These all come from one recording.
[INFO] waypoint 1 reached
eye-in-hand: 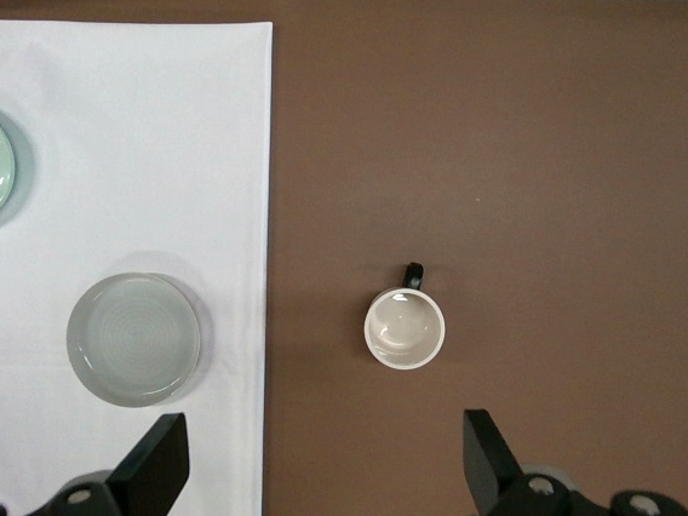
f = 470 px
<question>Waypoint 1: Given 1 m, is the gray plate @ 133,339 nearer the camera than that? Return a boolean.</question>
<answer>True</answer>
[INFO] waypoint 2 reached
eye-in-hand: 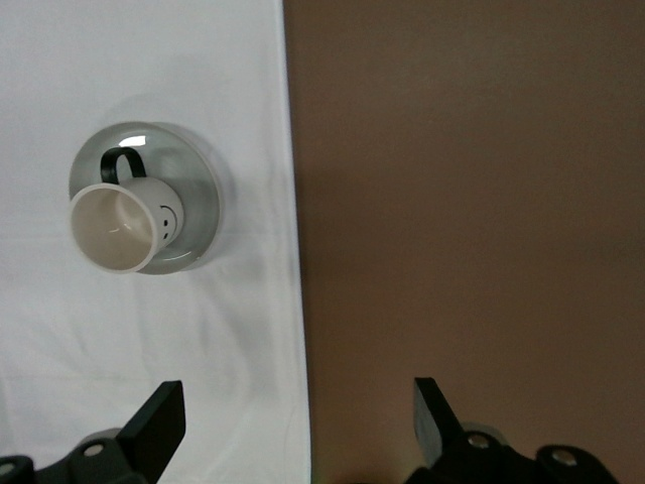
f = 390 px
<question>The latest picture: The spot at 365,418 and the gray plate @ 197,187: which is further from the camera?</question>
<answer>It would be the spot at 365,418.</answer>
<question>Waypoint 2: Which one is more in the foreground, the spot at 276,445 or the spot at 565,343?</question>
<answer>the spot at 565,343</answer>
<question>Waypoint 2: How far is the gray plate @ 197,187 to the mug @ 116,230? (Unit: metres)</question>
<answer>It comes to 0.119 m.</answer>
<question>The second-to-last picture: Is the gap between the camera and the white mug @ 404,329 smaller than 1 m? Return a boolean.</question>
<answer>True</answer>
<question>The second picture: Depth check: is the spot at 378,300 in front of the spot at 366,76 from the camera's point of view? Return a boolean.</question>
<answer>False</answer>
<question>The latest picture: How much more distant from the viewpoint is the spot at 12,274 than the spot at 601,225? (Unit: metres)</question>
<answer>The spot at 12,274 is farther by 0.074 m.</answer>
